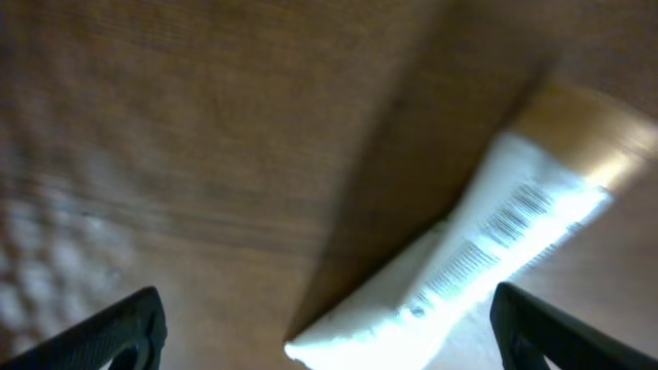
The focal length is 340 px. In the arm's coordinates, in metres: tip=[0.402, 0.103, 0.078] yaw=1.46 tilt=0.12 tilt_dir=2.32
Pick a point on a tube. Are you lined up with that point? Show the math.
Tube: pixel (574, 149)
Going straight down, the gripper lands at: (315, 190)
Gap right in the image ≈ 0.098 m
Gap up in the image ≈ 0.034 m
Image right, in the arm's axes = (cos(yaw), sin(yaw)) = (cos(1.46), sin(1.46)) = (0.111, 0.994)
Image up, in the arm's axes = (-sin(yaw), cos(yaw)) = (-0.994, 0.111)
Move = gap right × image right + gap up × image up = 0.098 × (0.111, 0.994) + 0.034 × (-0.994, 0.111) = (-0.023, 0.101) m
Target = tip + move = (0.402, 0.103) + (-0.023, 0.101) = (0.379, 0.204) m
Length of the move = √((-0.023)² + 0.101²) = 0.104 m
Lined up (within 0.02 m)? 0.104 ≥ 0.02, so no
